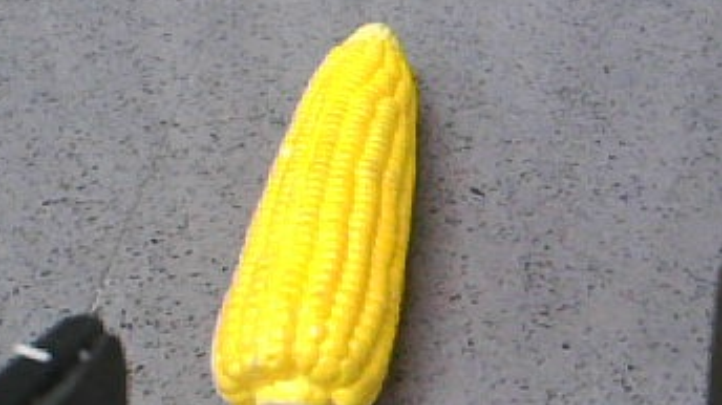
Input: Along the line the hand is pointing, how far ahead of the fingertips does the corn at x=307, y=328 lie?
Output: 5.5 in.
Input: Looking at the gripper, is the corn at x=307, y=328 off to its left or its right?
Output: Left.
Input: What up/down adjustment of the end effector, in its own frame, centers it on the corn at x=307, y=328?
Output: 3.3 in down.
